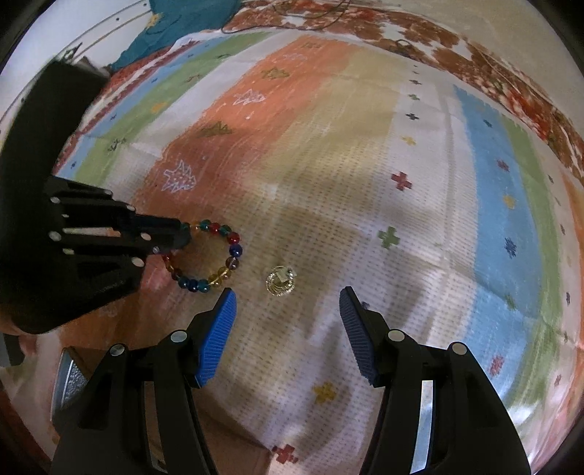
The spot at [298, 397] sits 11.7 centimetres from the camera.
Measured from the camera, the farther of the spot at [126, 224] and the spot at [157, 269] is the spot at [157, 269].
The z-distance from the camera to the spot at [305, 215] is 16.4 centimetres.
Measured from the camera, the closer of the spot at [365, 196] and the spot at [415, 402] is the spot at [415, 402].
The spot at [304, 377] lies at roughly 12.2 centimetres from the camera.
